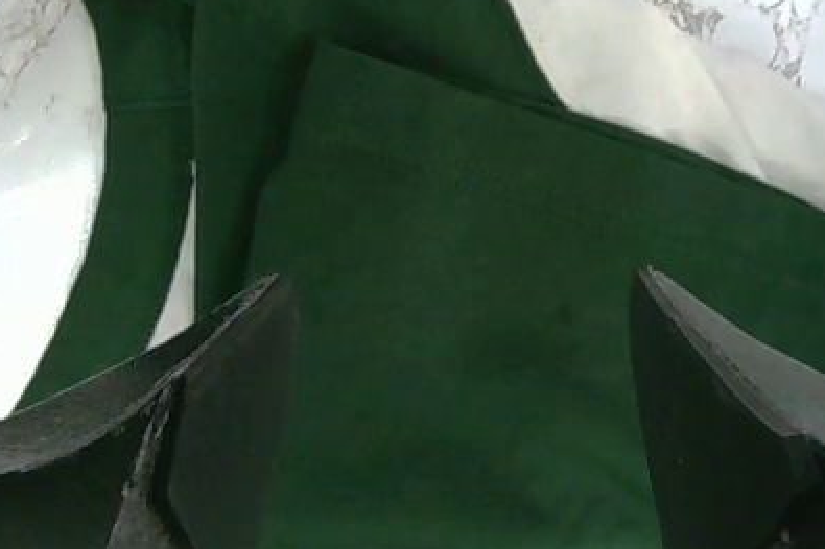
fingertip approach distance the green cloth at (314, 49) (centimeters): 8.2
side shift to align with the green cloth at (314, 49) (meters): left by 0.037
